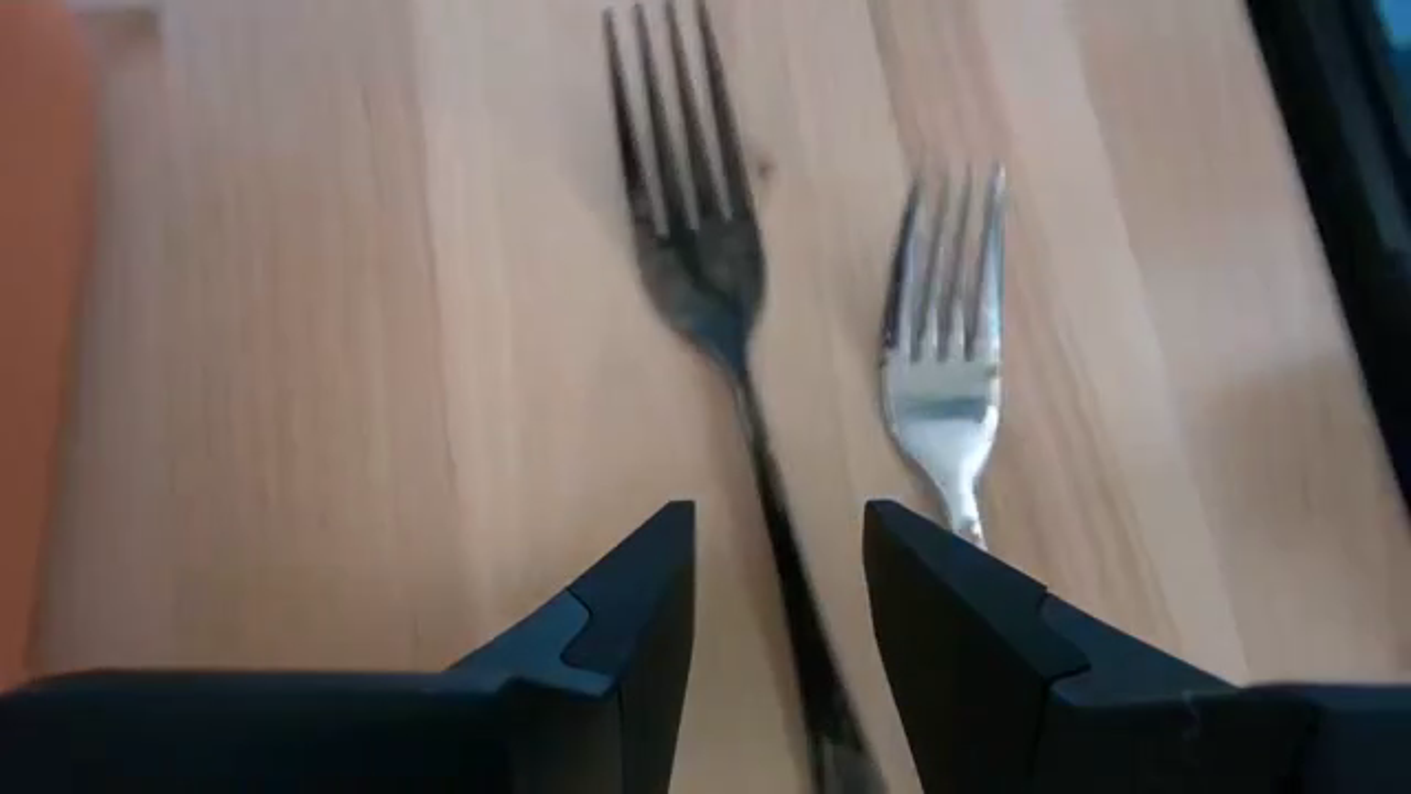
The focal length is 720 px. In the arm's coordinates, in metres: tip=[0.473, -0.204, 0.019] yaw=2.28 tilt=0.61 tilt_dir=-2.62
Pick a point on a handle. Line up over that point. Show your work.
Handle: at (841, 759)
Spot straight below the gripper: (754, 536)
Gap right in the picture ~ 0.015 m
Gap up in the picture ~ -0.038 m
Picture right, in the arm's axes = (cos(yaw), sin(yaw)) = (cos(2.28), sin(2.28)) = (-0.651, 0.759)
Picture up, in the arm's axes = (-sin(yaw), cos(yaw)) = (-0.759, -0.651)
Move = gap right * picture right + gap up * picture up = 0.015 * (-0.651, 0.759) + (-0.038) * (-0.759, -0.651) = (0.019, 0.036) m
Target = tip + move = (0.473, -0.204) + (0.019, 0.036) = (0.492, -0.168) m
Distance to move = sqrt(0.019**2 + 0.036**2) = 0.041 m
Lined up before moving (within 0.02 m)? 0.041 >= 0.02, so no
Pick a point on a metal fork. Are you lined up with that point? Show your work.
Metal fork: at (942, 327)
Spot straight below the gripper: (754, 536)
Gap right in the picture ~ 0.038 m
Gap up in the picture ~ 0.041 m
Picture right, in the arm's axes = (cos(yaw), sin(yaw)) = (cos(2.28), sin(2.28)) = (-0.651, 0.759)
Picture up, in the arm's axes = (-sin(yaw), cos(yaw)) = (-0.759, -0.651)
Move = gap right * picture right + gap up * picture up = 0.038 * (-0.651, 0.759) + 0.041 * (-0.759, -0.651) = (-0.056, 0.002) m
Target = tip + move = (0.473, -0.204) + (-0.056, 0.002) = (0.417, -0.202) m
Distance to move = sqrt((-0.056)**2 + 0.002**2) = 0.056 m
Lined up (within 0.02 m)? 0.056 >= 0.02, so no
